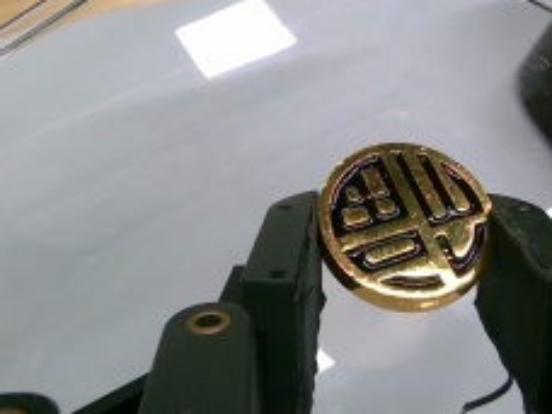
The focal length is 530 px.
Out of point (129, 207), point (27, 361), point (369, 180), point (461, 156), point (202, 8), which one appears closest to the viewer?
point (369, 180)

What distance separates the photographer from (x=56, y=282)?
0.209 meters

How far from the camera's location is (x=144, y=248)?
21.8cm

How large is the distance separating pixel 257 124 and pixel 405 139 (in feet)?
0.237

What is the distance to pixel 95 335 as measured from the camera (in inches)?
7.92

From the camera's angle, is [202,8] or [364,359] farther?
[202,8]

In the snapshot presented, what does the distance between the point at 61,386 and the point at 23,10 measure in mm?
193

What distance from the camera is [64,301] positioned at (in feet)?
0.677

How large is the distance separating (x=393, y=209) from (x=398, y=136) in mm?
168

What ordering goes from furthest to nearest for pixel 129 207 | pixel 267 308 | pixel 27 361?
pixel 129 207, pixel 27 361, pixel 267 308

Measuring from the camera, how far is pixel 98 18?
0.275m

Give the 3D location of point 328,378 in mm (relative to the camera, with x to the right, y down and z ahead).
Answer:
(20, 65, 199)

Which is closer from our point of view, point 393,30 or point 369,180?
point 369,180

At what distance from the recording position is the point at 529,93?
0.267m

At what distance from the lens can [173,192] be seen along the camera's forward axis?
23.1 cm

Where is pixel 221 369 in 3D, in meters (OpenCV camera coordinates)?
(-0.006, 0.018, 0.061)

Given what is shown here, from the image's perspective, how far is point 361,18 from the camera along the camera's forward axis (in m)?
0.292

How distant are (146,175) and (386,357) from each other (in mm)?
125

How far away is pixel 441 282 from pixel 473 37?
9.98 inches

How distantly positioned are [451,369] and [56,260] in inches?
6.27

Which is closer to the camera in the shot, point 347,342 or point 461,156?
point 347,342

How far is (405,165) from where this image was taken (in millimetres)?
104

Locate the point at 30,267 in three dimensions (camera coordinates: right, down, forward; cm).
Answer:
(-9.0, 2.3, 21.1)
